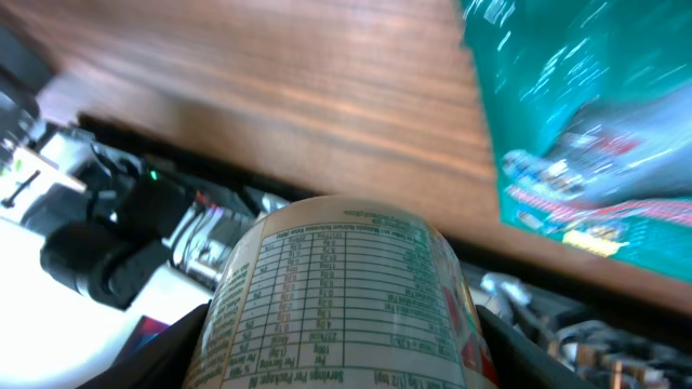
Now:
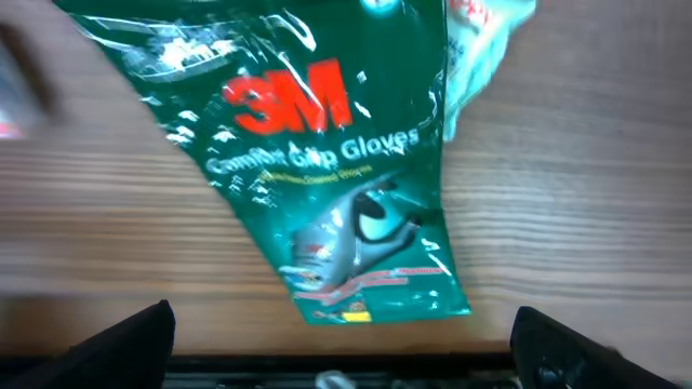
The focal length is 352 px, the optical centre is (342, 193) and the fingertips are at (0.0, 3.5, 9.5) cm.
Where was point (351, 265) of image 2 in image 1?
[656, 187]
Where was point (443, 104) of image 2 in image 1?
out of view
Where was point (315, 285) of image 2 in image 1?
[563, 195]
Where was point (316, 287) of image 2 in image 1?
[562, 197]
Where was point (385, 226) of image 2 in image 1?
out of view
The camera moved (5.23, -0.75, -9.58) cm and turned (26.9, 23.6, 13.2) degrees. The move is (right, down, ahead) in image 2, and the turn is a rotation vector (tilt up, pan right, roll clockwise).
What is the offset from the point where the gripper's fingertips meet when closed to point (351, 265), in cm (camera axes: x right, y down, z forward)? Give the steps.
In image 1: (656, 187)
Lens distortion: small
Corrected for the turn = (656, 187) rotated by (-26.9, -23.6, -13.2) degrees = (477, 298)
Disparity in x = 477 − 351 = 126 px
Pixels from centre = 477 − 342 = 135 px
Depth = (focal length × move right − pixels from centre × move ahead) / disparity = (352 × 5.23 − 135 × (-9.58)) / 126 = (1840.96 − (-1293.3)) / 126 = 3134.26 / 126 = 24.9 cm
Right of the camera = (x − centre x) × depth / focal length = (351 − 342) × 24.9 / 352 = 0.6 cm
Down from the camera = (y − centre y) × depth / focal length = (265 − 193) × 24.9 / 352 = 5.1 cm
From the fingertips = (right, down, depth) − fingertips = (0.6, 5.1, 24.9) − (0.0, 3.5, 9.5) = (0.6, 1.6, 15.4) cm
Between the fingers? no
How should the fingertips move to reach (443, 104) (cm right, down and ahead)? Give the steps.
In image 1: out of view, so can't triangulate
Estimated depth ≈ 16.6 cm
Right of the camera = (x − centre x) × depth / focal length = (443 − 342) × 16.6 / 352 = 4.8 cm
Down from the camera = (y − centre y) × depth / focal length = (104 − 193) × 16.6 / 352 = -4.2 cm
From the fingertips = (right, down, depth) − fingertips = (4.8, -4.2, 16.6) − (0.0, 3.5, 9.5) = (4.8, -7.7, 7.1) cm
Between the fingers? no
